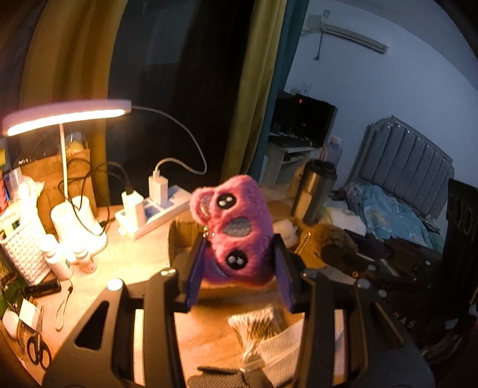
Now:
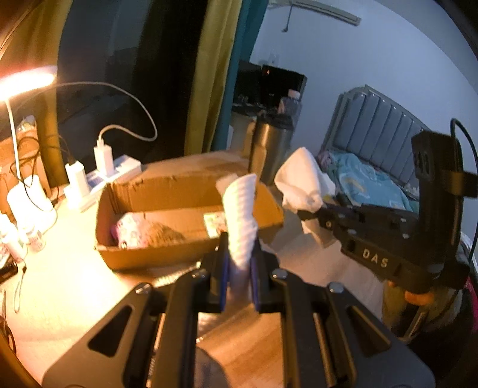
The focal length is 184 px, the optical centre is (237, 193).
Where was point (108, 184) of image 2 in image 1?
[173, 221]
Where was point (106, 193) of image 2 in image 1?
[171, 230]
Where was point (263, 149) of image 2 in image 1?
[309, 194]
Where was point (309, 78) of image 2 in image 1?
[339, 109]
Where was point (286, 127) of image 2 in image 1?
[331, 176]
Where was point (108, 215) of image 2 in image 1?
[171, 250]
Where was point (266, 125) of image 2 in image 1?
[314, 173]
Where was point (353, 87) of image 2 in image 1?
[381, 118]
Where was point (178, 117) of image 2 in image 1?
[217, 144]
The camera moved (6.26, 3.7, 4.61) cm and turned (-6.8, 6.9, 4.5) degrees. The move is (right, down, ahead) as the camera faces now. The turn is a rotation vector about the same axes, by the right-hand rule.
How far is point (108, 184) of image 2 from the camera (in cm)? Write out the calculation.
In image 1: (173, 221)
Lens distortion: too large to triangulate
Depth by eye ~ 23.5 cm
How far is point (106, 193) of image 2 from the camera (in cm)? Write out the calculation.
In image 1: (171, 230)
Lens distortion: too large to triangulate
Depth by eye ~ 23.1 cm
